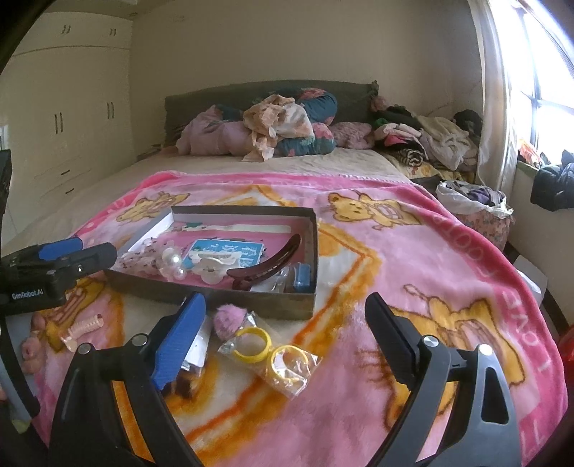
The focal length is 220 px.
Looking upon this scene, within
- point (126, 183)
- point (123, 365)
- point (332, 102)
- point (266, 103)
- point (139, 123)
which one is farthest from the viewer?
point (139, 123)

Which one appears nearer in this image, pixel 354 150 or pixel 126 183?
pixel 126 183

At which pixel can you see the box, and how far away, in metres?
[215, 298], 0.221 metres

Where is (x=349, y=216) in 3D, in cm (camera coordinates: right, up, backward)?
(13.4, 3.9, -44.1)

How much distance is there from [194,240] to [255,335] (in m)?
0.237

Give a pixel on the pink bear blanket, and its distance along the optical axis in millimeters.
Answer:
(413,252), 325 millimeters

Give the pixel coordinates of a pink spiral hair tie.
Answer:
(84, 329)

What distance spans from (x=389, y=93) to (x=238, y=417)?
2410 mm

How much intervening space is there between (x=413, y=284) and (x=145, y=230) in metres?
0.444

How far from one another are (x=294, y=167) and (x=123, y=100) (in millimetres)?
2720

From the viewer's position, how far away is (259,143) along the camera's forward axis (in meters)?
1.087

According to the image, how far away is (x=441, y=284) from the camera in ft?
0.826

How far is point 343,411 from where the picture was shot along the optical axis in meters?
0.132

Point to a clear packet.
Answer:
(196, 350)

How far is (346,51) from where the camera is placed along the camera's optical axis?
4.990ft

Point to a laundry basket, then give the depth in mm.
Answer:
(473,204), 856 mm

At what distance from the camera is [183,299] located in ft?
0.755

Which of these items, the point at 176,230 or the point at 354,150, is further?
the point at 354,150

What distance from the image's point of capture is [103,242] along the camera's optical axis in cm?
36.0

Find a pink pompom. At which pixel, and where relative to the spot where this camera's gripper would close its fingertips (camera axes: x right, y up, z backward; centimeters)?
[230,322], offset (-5.3, -4.4, -6.3)

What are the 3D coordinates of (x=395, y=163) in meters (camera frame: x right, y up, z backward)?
(0.726, 0.476, -1.270)

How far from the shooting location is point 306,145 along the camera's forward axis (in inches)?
44.13

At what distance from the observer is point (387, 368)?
0.156 meters
